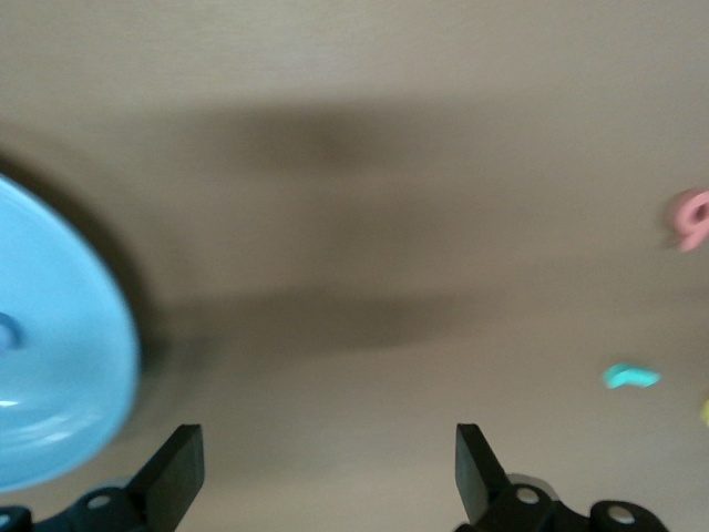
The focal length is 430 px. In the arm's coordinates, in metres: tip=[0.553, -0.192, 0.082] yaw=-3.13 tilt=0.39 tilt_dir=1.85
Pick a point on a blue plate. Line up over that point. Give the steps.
Blue plate: pixel (61, 367)
Going straight down, the gripper lands at: (322, 312)
Error right in the picture ~ -0.140 m
Error up in the picture ~ -0.014 m
Picture right, in the arm's axes = (cos(yaw), sin(yaw)) = (cos(-3.13), sin(-3.13)) = (-1.000, -0.012)
Picture up, in the arm's axes = (-sin(yaw), cos(yaw)) = (0.012, -1.000)
Move = error right * picture right + error up * picture up = -0.140 * (-1.000, -0.012) + (-0.014) * (0.012, -1.000) = (0.140, 0.016) m
New position = tip + move = (0.553, -0.192) + (0.140, 0.016) = (0.693, -0.176) m
Length of the move = sqrt(0.140**2 + 0.016**2) = 0.141 m
Lined up to begin with (within 0.02 m)? 0.141 >= 0.02, so no
